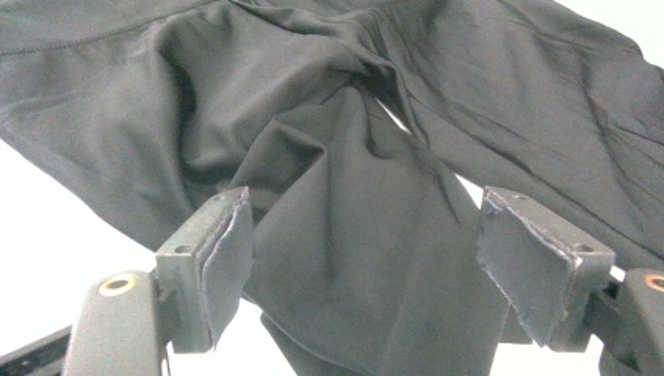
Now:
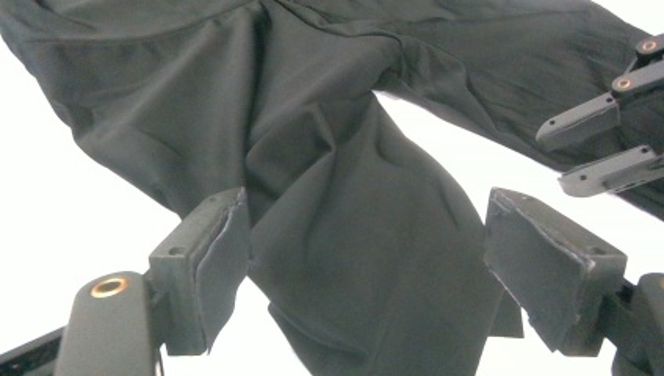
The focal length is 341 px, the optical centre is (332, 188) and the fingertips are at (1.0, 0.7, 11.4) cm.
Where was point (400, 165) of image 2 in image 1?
[393, 165]
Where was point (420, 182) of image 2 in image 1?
[418, 179]
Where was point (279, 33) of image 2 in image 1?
[238, 36]
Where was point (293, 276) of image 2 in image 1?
[290, 281]
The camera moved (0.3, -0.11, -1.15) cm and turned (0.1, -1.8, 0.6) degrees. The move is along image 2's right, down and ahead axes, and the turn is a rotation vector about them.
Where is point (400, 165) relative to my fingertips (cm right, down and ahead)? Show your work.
Match in image 1: (393, 165)
Lens distortion: small
Without the rotation = (393, 165) rotated by (-0.1, 1.8, -0.6) degrees = (404, 165)
Disparity in x = 404 - 400 = 4 px, too small to triangulate
Estimated depth: about 18.5 cm
Right of the camera = (x - centre x) * depth / focal length = (400 - 332) * 18.5 / 341 = 3.7 cm
Down from the camera = (y - centre y) * depth / focal length = (165 - 188) * 18.5 / 341 = -1.2 cm
Offset = (right, down, depth) - fingertips = (3.7, -1.2, 18.5) - (1.0, 0.7, 11.4) = (2.7, -1.9, 7.1) cm
Would the fingertips close on that exact spot? no
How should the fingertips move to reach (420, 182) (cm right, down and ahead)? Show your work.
Match in image 1: (418, 179)
Lens distortion: small
Without the rotation = (418, 179) rotated by (-0.1, 1.8, -0.6) degrees = (429, 179)
Disparity in x = 429 - 420 = 9 px, too small to triangulate
Estimated depth: about 18.1 cm
Right of the camera = (x - centre x) * depth / focal length = (420 - 332) * 18.1 / 341 = 4.7 cm
Down from the camera = (y - centre y) * depth / focal length = (182 - 188) * 18.1 / 341 = -0.3 cm
Offset = (right, down, depth) - fingertips = (4.7, -0.3, 18.1) - (1.0, 0.7, 11.4) = (3.7, -1.0, 6.7) cm
Would the fingertips close on that exact spot? no
